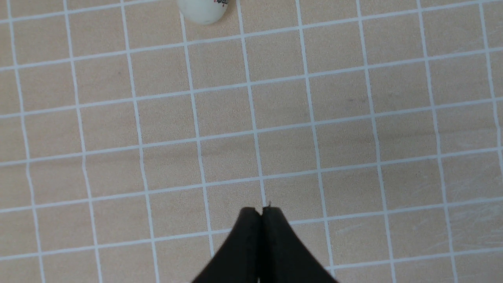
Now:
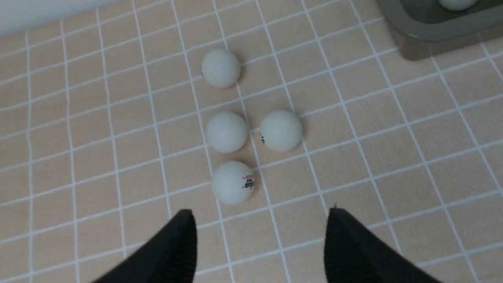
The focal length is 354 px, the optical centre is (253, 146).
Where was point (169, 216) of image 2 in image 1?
[123, 28]
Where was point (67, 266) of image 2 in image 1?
[1, 69]
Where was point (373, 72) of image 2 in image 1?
out of view
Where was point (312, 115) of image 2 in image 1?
out of view
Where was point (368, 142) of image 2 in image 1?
out of view
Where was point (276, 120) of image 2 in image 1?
out of view
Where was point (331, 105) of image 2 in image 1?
out of view
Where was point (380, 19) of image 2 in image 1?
out of view
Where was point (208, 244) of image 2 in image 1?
[167, 66]
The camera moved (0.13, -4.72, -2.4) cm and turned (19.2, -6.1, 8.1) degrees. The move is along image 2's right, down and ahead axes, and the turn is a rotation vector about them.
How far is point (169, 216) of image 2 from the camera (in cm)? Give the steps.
Same point in image 1: (123, 28)
Lens distortion: small
Without the rotation = (123, 28) rotated by (-19.2, 6.1, -8.1) degrees = (163, 167)
Disparity in y = 167 - 216 = -49 px
Pixels from centre = 167 - 146 = 21 px
Depth = (focal length · move down - pixels from centre · move ahead) / disparity = (354 · (-4.72) - 21 · (-2.4)) / (-49) = (-1670.88 - (-50.4)) / (-49) = -1620.48 / (-49) = 33.1 cm
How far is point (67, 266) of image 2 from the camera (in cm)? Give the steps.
Same point in image 1: (1, 69)
Lens distortion: small
Without the rotation = (1, 69) rotated by (-19.2, 6.1, -8.1) degrees = (54, 221)
Disparity in y = 221 - 266 = -45 px
Pixels from centre = 221 - 146 = 75 px
Depth = (focal length · move down - pixels from centre · move ahead) / disparity = (354 · (-4.72) - 75 · (-2.4)) / (-45) = (-1670.88 - (-180)) / (-45) = -1490.88 / (-45) = 33.1 cm
